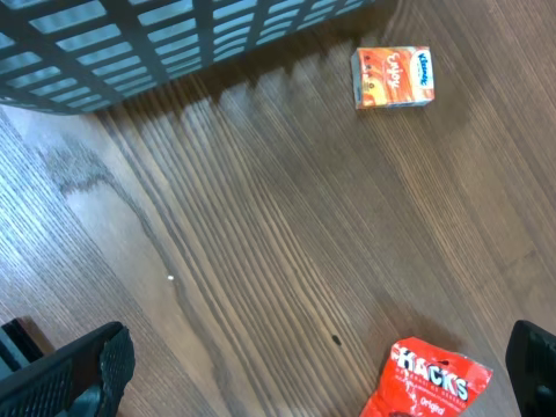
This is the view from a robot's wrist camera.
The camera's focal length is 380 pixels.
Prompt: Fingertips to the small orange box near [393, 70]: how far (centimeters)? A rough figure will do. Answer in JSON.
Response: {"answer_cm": 31}

